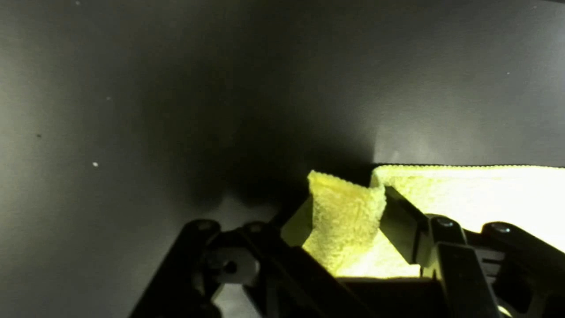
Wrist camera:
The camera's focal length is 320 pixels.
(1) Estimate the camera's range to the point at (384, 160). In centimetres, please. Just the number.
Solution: 17
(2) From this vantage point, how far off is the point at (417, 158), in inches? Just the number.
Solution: 7
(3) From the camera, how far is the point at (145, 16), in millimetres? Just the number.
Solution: 126
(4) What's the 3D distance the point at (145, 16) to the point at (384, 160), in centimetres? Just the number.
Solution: 13
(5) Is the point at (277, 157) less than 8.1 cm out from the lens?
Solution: nope
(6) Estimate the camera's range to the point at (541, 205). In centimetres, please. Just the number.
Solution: 19
